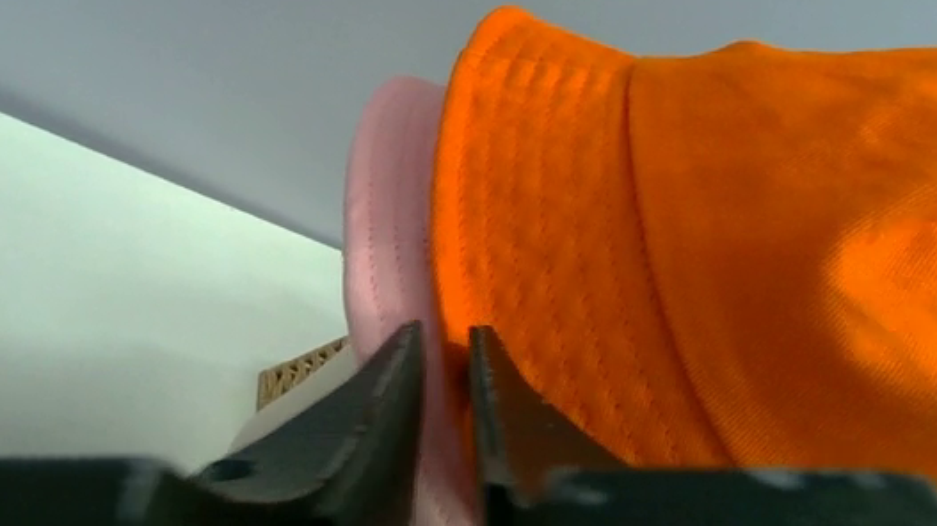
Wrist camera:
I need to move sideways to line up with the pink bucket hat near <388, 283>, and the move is 13mm to the left.
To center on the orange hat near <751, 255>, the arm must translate right.
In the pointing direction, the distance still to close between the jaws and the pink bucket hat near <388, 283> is 7mm.
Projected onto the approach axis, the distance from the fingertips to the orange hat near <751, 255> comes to 7mm.
